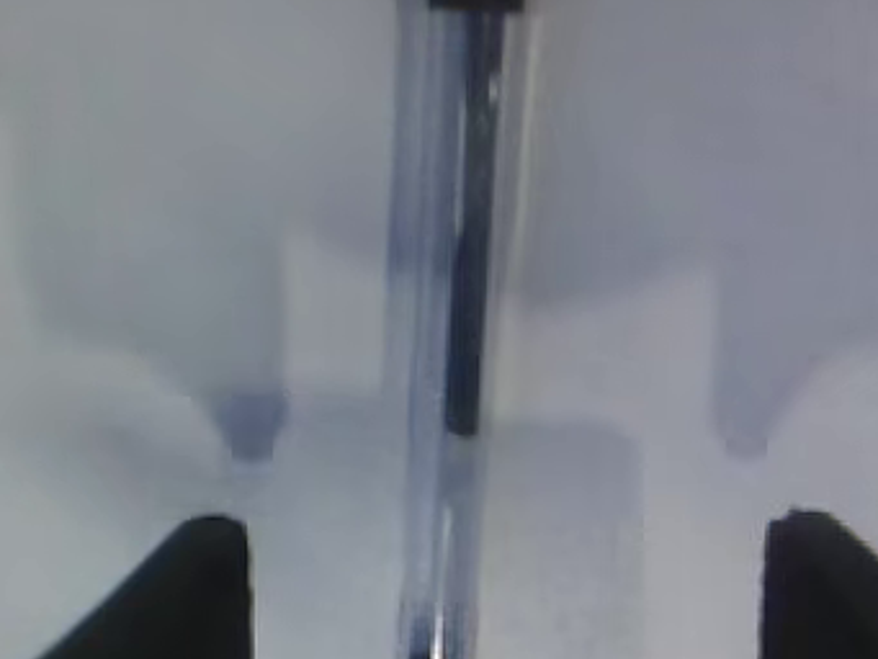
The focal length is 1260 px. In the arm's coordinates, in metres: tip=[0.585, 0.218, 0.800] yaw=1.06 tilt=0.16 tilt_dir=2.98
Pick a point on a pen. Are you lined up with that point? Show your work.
Pen: at (459, 212)
Spot straight below the gripper: (512, 503)
Gap right in the picture: about -0.006 m
Gap up in the picture: about 0.033 m
Picture right, in the arm's axes = (cos(yaw), sin(yaw)) = (cos(1.06), sin(1.06)) = (0.489, 0.872)
Picture up, in the arm's axes = (-sin(yaw), cos(yaw)) = (-0.872, 0.489)
Move = gap right * picture right + gap up * picture up = -0.006 * (0.489, 0.872) + 0.033 * (-0.872, 0.489) = (-0.032, 0.011) m
Goal = tip + move = (0.585, 0.218) + (-0.032, 0.011) = (0.553, 0.229) m
Length of the move = sqrt((-0.032)^2 + 0.011^2) = 0.034 m
Lined up (within 0.02 m)? 0.034 >= 0.02, so no
